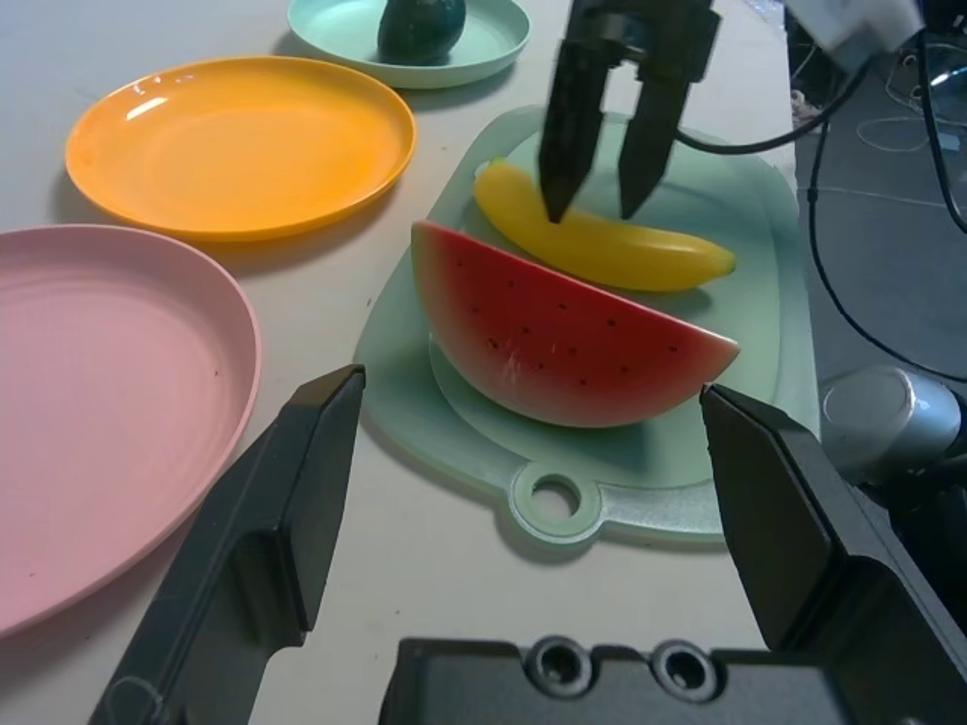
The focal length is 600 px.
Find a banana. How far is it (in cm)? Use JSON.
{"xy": [605, 242], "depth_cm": 27.5}
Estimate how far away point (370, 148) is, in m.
0.35
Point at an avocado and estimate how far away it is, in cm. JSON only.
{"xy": [420, 26], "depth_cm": 41.7}
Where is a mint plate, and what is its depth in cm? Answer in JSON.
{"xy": [493, 41], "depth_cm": 47.0}
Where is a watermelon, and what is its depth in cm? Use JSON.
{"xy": [558, 333], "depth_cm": 20.8}
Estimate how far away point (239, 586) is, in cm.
7.8
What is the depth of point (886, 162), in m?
1.93
